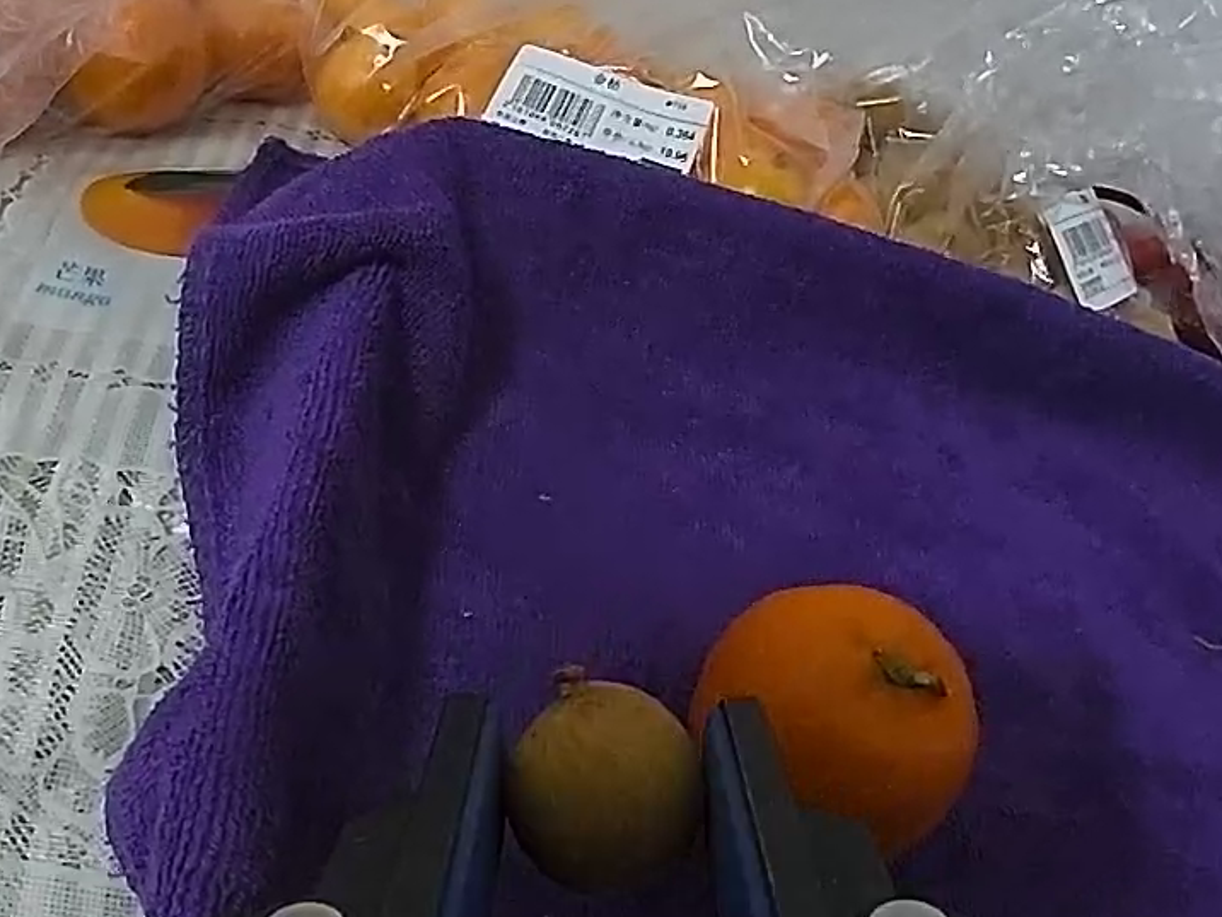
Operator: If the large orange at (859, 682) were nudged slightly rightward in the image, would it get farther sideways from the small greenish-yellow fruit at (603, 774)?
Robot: yes
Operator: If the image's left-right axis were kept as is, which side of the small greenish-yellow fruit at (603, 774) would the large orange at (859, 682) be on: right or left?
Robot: right
